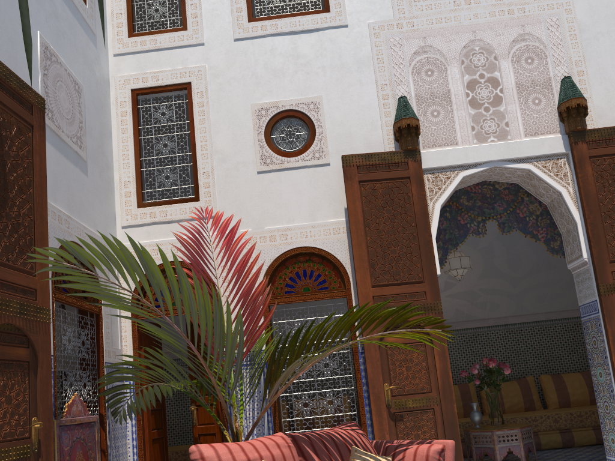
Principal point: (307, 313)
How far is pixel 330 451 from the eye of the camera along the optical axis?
2668mm

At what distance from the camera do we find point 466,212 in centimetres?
408

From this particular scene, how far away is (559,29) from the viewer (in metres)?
3.98

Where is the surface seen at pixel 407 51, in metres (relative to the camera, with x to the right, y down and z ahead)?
(0.76, -2.00, 4.02)

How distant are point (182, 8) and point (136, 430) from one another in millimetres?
3286

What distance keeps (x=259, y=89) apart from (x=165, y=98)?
307 centimetres

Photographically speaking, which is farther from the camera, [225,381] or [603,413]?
[603,413]

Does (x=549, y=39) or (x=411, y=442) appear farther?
(x=549, y=39)

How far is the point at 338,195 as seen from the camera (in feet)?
12.7

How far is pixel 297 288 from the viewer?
3809 mm

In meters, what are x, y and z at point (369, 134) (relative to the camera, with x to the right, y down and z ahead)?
(0.47, -1.34, 3.94)

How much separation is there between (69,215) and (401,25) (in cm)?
284

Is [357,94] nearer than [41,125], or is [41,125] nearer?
[41,125]

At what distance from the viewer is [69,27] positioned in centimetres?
349

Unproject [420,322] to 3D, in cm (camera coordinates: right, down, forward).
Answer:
(63, 5, 294)

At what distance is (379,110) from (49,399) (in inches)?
118

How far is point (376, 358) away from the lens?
3579mm

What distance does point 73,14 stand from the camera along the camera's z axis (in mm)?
3570

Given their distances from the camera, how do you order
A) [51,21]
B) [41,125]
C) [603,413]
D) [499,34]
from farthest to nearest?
[499,34], [603,413], [51,21], [41,125]

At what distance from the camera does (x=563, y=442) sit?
16.7ft

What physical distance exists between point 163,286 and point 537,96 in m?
3.17

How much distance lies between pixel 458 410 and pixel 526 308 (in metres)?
1.47

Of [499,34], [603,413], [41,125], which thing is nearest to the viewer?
[41,125]
